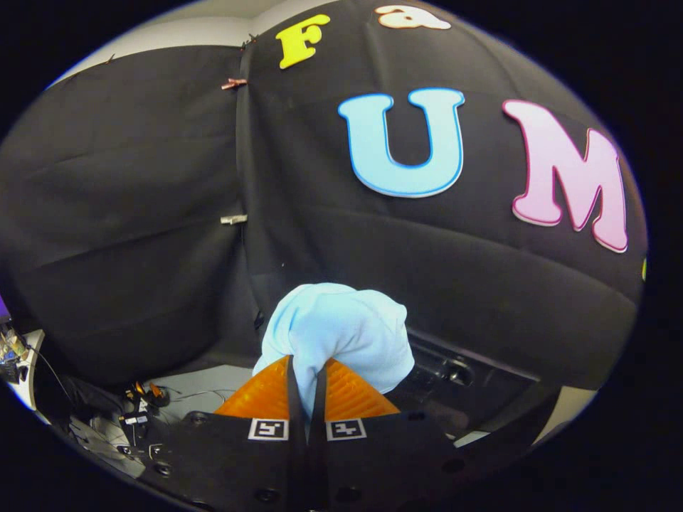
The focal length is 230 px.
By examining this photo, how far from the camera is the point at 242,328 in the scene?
958mm

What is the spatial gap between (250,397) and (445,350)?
2.040 ft

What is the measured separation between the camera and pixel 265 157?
74.6 cm

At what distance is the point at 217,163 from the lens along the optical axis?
0.720m

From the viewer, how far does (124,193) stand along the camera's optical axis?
481 millimetres

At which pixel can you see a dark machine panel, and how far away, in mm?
[453,373], 548 mm

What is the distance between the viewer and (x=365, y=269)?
2.143 ft

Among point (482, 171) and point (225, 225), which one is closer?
point (482, 171)

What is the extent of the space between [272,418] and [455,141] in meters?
0.546

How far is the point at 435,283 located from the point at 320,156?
49.8cm

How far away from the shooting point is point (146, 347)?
64.9cm

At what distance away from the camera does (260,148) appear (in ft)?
2.428

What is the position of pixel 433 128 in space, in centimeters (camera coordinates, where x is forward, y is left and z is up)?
(40.4, -21.0, 31.5)

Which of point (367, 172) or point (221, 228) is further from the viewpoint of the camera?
point (221, 228)

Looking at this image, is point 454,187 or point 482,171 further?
point 454,187

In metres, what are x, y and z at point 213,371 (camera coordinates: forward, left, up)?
(0.908, 0.632, -0.674)

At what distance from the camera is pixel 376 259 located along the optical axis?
2.033ft

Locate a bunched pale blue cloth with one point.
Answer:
(340, 334)

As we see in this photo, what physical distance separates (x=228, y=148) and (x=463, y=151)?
0.797 meters
